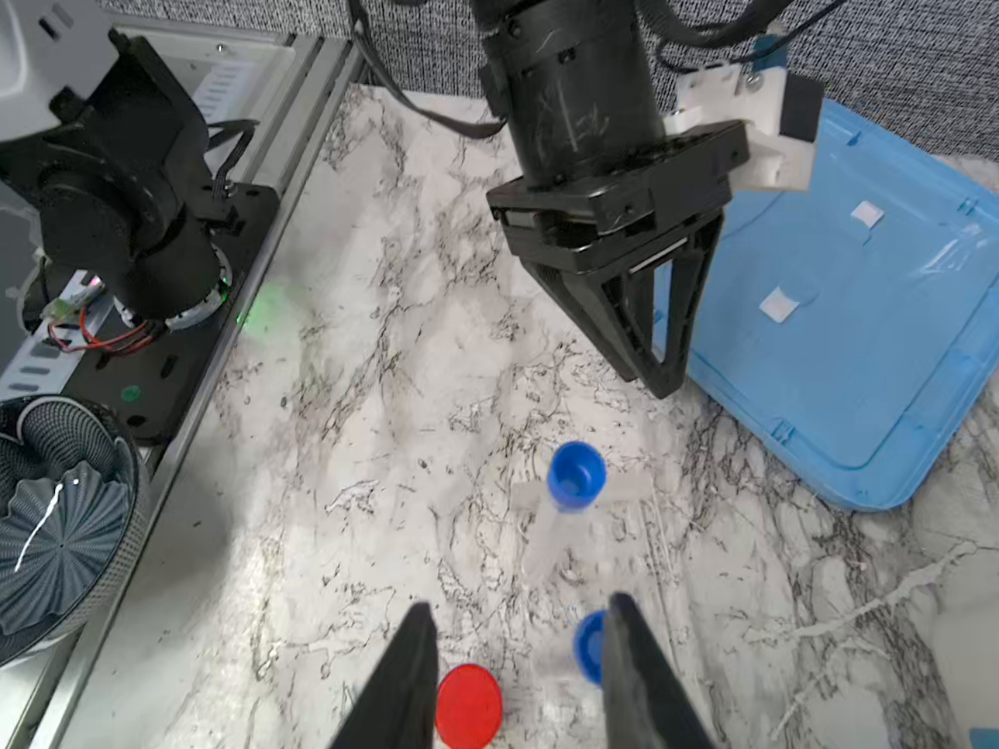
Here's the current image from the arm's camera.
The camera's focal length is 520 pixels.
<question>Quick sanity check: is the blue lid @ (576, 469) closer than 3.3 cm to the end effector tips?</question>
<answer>nope</answer>
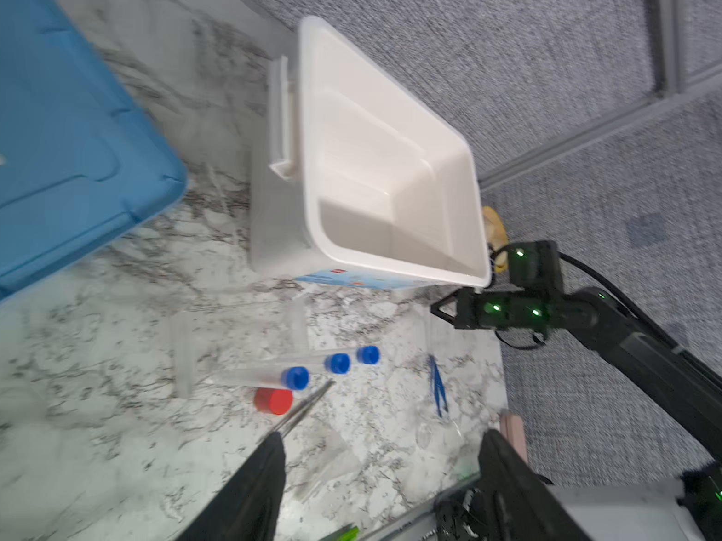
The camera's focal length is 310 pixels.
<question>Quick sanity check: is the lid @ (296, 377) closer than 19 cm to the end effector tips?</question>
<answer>yep</answer>
